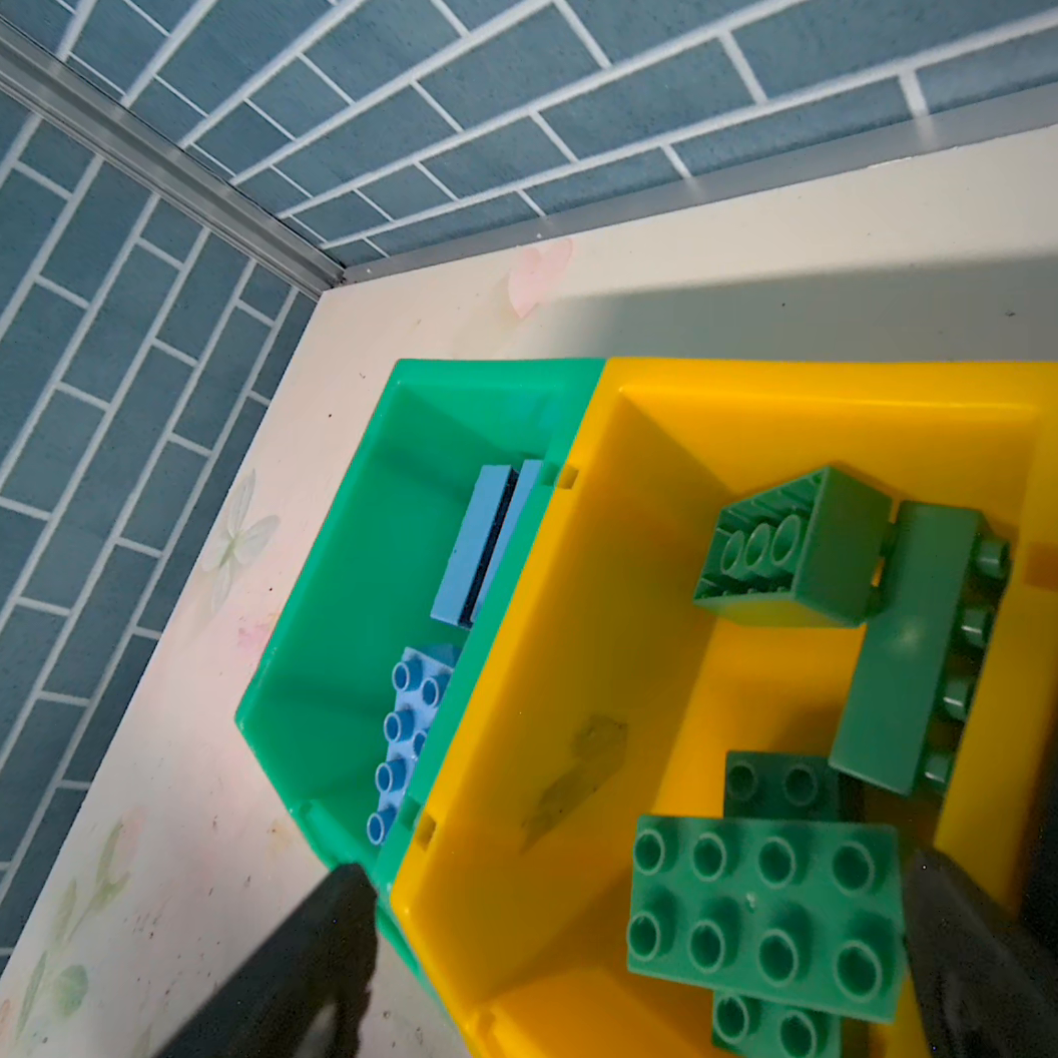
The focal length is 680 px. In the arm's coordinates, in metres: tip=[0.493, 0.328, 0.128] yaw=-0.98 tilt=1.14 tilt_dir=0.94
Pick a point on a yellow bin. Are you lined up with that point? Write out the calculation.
Yellow bin: at (847, 390)
Where the gripper would land, going straight down: (810, 913)
Offset right in the picture ≈ 0.036 m
Offset up in the picture ≈ 0.086 m
Picture right, in the arm's axes = (cos(yaw), sin(yaw)) = (cos(-0.98), sin(-0.98)) = (0.557, -0.830)
Picture up, in the arm's axes = (-sin(yaw), cos(yaw)) = (0.830, 0.557)
Move = offset right · picture right + offset up · picture up = 0.036 · (0.557, -0.830) + 0.086 · (0.830, 0.557) = (0.091, 0.018) m
Goal = tip + move = (0.493, 0.328) + (0.091, 0.018) = (0.584, 0.346) m
Distance to move = √(0.091² + 0.018²) = 0.093 m
Lined up (within 0.02 m)? 0.093 ≥ 0.02, so no
